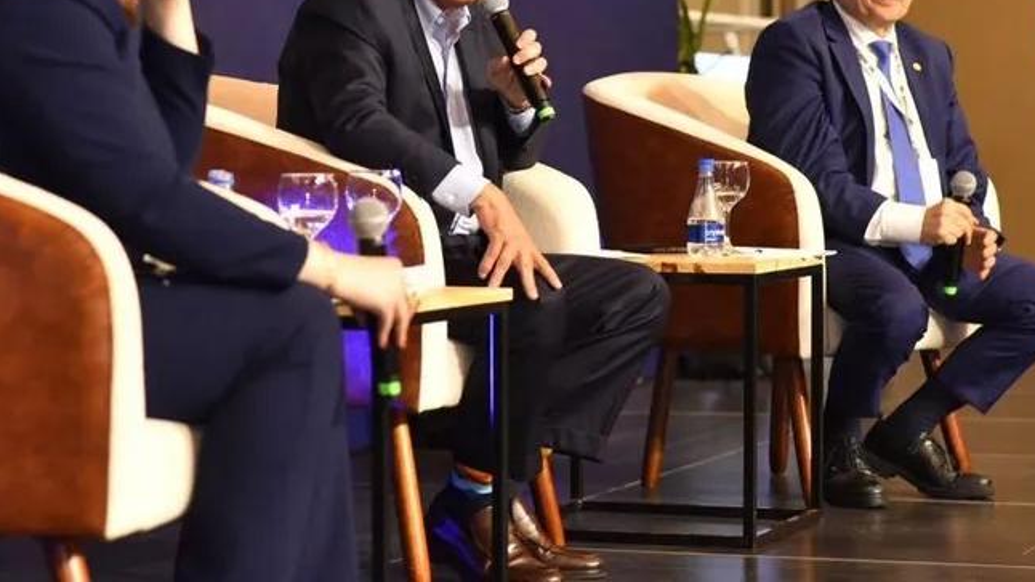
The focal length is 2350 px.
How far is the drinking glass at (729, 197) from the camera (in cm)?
439.5
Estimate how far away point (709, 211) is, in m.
4.371
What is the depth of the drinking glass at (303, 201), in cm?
315.8
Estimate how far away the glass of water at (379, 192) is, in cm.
329.9
